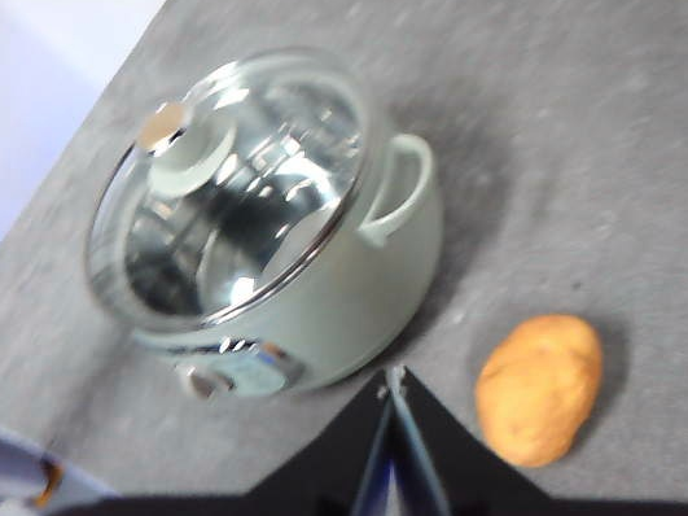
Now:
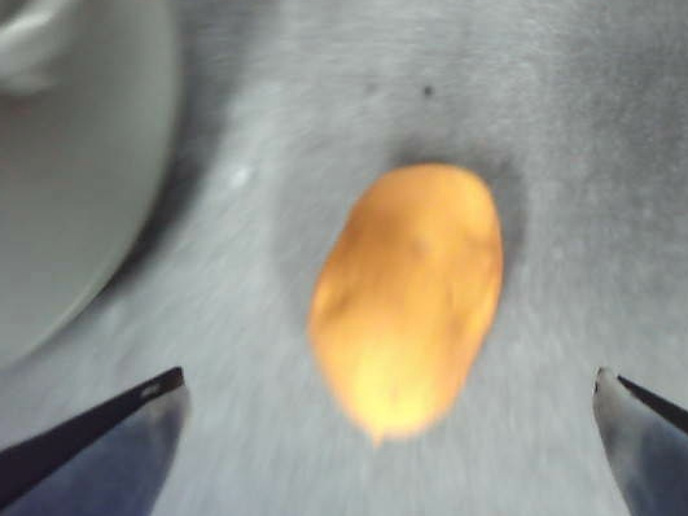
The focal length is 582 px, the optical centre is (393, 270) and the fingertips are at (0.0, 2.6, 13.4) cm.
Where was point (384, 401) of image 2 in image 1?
[509, 433]
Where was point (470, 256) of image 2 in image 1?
[572, 360]
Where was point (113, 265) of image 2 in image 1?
[376, 351]
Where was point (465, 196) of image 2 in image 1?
[575, 329]
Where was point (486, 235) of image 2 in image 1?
[585, 352]
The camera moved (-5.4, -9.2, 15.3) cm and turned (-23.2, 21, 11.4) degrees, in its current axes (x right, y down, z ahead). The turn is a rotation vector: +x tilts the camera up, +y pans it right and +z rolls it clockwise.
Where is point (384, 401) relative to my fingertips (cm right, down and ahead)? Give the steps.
Same point in image 1: (509, 433)
Lens distortion: small
With the camera's turn undone = (509, 433) rotated by (23.2, -21, -11.4) degrees = (297, 187)
Shift in y = 187 − 401 = -214 px
Pixels from centre = 187 − 270 = -83 px
Depth = (focal length × move down − pixels from centre × move ahead) ÷ shift = (582 × (-9.2) − (-83) × 15.3) ÷ (-214) = (-5354.4 − (-1269.9)) ÷ (-214) = -4084.5 ÷ (-214) = 19.1 cm
Right of the camera = (x − centre x) × depth ÷ focal length = (384 − 393) × 19.1 ÷ 582 = -0.3 cm
Down from the camera = (y − centre y) × depth ÷ focal length = (401 − 270) × 19.1 ÷ 582 = 4.3 cm
From the fingertips = (right, down, depth) − fingertips = (-0.3, 4.3, 19.1) − (0.0, 2.6, 13.4) = (-0.3, 1.7, 5.7) cm
Is that point where the fingertips would close? no
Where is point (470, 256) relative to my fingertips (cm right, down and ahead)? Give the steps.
Same point in image 1: (572, 360)
Lens distortion: small
With the camera's turn undone = (572, 360) rotated by (23.2, -21, -11.4) degrees = (344, 105)
Shift in y = 105 − 256 = -151 px
Pixels from centre = 105 − 270 = -165 px
Depth = (focal length × move down − pixels from centre × move ahead) ÷ shift = (582 × (-9.2) − (-165) × 15.3) ÷ (-151) = (-5354.4 − (-2524.5)) ÷ (-151) = -2829.9 ÷ (-151) = 18.7 cm
Right of the camera = (x − centre x) × depth ÷ focal length = (470 − 393) × 18.7 ÷ 582 = 2.5 cm
Down from the camera = (y − centre y) × depth ÷ focal length = (256 − 270) × 18.7 ÷ 582 = -0.4 cm
From the fingertips = (right, down, depth) − fingertips = (2.5, -0.4, 18.7) − (0.0, 2.6, 13.4) = (2.5, -3.0, 5.3) cm
Is that point where the fingertips would close? no
